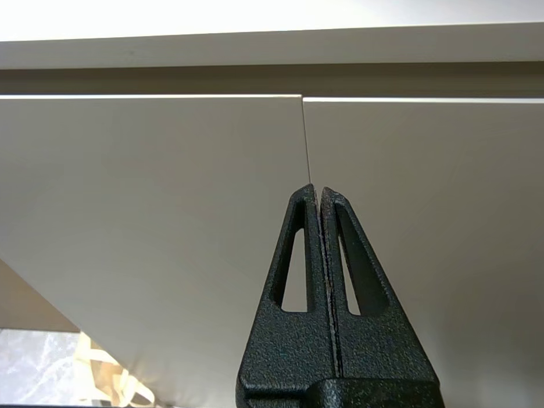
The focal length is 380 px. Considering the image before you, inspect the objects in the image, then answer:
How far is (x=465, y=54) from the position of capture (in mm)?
226

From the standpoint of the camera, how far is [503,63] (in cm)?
23.4

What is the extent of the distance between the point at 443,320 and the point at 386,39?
1.109 feet

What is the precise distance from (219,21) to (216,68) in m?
0.033

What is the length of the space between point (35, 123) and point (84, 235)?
165mm

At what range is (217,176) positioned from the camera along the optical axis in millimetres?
347

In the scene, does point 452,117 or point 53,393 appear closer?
point 452,117

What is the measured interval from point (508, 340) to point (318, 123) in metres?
0.363

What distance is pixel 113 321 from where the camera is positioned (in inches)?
25.65

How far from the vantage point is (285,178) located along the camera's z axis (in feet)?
1.077

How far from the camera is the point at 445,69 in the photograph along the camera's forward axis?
24.6 cm

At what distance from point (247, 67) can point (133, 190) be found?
18.5 centimetres

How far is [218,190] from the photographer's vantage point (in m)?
0.360

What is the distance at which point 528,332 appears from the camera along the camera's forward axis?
41.1 cm

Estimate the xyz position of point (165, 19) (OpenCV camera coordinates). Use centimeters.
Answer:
(-7.6, -13.3, 27.8)

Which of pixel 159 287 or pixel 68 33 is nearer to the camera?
pixel 68 33

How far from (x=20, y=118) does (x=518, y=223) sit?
17.52 inches

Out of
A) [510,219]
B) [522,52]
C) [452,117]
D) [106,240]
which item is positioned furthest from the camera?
[106,240]

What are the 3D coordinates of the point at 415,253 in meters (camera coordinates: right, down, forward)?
(0.139, 0.048, 0.358)

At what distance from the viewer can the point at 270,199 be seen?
1.152 feet

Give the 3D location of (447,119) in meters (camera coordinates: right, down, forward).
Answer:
(0.122, -0.058, 0.257)

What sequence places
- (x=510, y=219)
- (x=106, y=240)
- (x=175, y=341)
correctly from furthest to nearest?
(x=175, y=341) → (x=106, y=240) → (x=510, y=219)

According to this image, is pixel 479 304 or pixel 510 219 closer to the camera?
pixel 510 219
